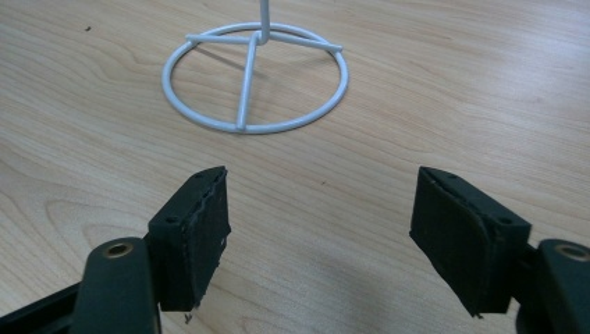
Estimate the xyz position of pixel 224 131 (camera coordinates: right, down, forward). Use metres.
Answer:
(-0.042, -0.021, 0.185)

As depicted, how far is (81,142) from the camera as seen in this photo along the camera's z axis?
177 millimetres

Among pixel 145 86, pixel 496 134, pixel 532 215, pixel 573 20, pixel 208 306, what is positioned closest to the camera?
pixel 208 306

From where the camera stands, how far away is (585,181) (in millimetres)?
169

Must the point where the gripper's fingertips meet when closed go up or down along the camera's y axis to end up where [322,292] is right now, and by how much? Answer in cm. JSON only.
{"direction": "down", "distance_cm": 4.7}

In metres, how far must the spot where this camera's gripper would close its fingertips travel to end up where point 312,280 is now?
0.05

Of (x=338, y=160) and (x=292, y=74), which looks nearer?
(x=338, y=160)

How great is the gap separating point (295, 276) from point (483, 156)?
13.3 cm

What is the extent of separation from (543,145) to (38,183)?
11.51 inches

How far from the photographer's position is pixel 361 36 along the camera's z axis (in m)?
0.27

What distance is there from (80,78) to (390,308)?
0.25m

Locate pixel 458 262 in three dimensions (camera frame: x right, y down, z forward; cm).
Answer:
(4.2, 2.5, 7.7)

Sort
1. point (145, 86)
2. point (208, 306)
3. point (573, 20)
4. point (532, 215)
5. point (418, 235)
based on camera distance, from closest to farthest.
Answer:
point (418, 235)
point (208, 306)
point (532, 215)
point (145, 86)
point (573, 20)

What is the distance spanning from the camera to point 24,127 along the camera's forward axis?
184 millimetres

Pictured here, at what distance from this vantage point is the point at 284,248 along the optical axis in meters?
0.14

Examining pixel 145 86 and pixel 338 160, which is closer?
pixel 338 160

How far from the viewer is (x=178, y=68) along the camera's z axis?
226 mm

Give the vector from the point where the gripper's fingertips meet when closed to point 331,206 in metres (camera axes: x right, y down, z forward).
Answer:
(0.010, 0.014, 0.042)

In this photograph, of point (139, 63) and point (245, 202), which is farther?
point (139, 63)

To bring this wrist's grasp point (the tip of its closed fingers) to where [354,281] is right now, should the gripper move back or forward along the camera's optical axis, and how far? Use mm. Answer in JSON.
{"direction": "forward", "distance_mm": 18}

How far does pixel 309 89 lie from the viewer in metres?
0.21

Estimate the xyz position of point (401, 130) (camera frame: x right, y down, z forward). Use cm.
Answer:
(6.8, -2.3, 19.1)

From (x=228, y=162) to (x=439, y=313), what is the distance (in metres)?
0.12

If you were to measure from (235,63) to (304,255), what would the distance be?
0.527ft

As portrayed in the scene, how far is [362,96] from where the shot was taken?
212 mm

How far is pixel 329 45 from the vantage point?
234 mm

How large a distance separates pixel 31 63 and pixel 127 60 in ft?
0.23
